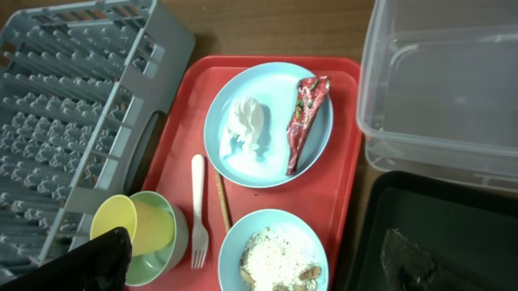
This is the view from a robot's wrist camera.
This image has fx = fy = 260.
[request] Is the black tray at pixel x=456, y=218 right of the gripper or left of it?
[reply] right
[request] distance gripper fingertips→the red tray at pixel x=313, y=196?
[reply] ~0.242 metres
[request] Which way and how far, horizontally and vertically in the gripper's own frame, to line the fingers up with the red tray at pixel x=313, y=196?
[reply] right by 0.069 metres; down by 0.122 metres
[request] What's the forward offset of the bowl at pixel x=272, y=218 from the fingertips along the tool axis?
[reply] ~0.167 metres
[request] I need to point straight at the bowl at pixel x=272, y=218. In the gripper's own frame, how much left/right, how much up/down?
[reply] right by 0.017 metres; down by 0.131 metres
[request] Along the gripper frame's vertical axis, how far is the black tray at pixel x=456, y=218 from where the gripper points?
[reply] down by 0.107 metres
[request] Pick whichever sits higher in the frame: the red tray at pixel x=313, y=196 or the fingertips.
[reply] the red tray at pixel x=313, y=196
